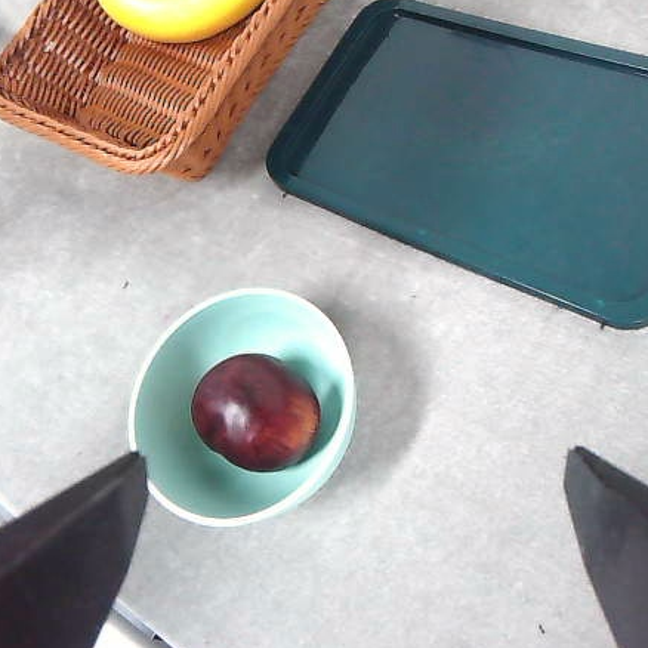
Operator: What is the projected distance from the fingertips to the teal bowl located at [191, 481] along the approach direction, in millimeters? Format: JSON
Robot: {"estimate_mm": 189}
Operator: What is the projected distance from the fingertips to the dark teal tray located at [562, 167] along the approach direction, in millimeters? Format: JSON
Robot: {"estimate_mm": 287}
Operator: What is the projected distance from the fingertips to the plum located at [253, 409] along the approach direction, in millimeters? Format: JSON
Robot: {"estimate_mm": 183}
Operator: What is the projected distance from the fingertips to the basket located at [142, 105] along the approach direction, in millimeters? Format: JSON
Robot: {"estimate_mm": 415}
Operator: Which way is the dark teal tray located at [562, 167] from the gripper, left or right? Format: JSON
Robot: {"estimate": "right"}
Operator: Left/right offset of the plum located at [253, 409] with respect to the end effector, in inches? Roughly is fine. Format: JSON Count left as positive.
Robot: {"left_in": 2}
